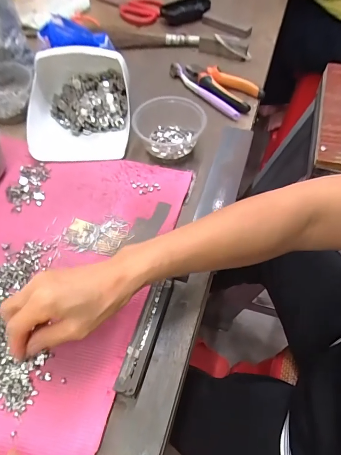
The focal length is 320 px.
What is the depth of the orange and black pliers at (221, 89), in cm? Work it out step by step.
Edges: (185, 66), (250, 109)
True size across the view ≈ 13.7 cm
Size in the image = √((250 - 185)² + (109 - 66)²) = 78 px
Distance = focal length × true size / size in the image = 320 × 13.7 / 78 = 56.2 cm
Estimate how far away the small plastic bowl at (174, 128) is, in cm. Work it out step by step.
Edges: (131, 123), (207, 123)
True size across the view ≈ 11.6 cm
Size in the image = 207 - 131 = 76 px
Distance = focal length × true size / size in the image = 320 × 11.6 / 76 = 48.8 cm
